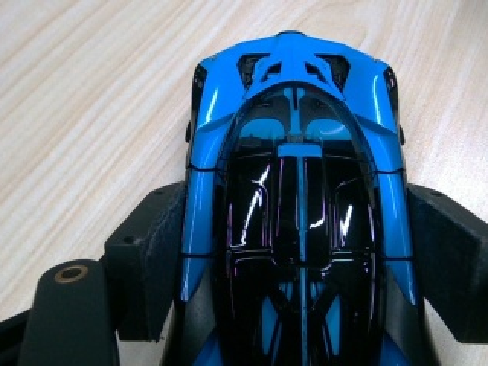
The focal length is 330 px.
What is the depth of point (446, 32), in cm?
14.2
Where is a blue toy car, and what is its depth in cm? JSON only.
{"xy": [296, 247], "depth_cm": 7.2}
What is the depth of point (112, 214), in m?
0.121
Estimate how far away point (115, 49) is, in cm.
15.1
